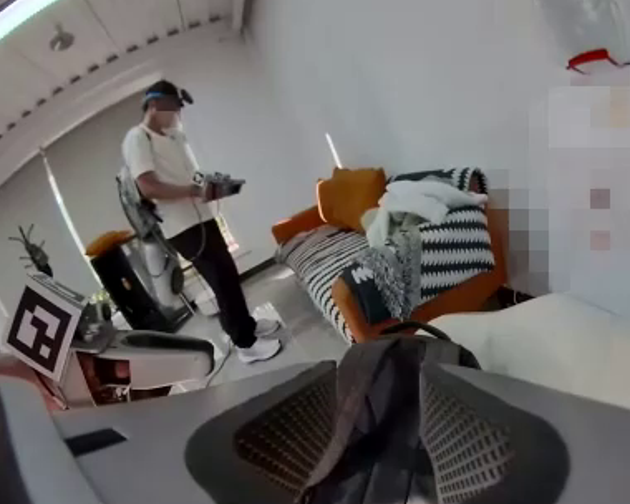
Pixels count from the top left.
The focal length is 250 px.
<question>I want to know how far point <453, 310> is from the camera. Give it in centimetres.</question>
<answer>About 71.6 centimetres</answer>
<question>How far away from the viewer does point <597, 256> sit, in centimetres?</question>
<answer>About 26.8 centimetres</answer>
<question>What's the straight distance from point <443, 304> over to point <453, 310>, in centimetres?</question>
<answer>About 7.9 centimetres</answer>
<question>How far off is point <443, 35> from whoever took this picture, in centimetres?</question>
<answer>About 58.9 centimetres</answer>
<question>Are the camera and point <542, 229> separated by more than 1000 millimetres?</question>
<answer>No</answer>
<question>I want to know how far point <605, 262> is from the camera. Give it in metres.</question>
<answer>About 0.255 metres</answer>
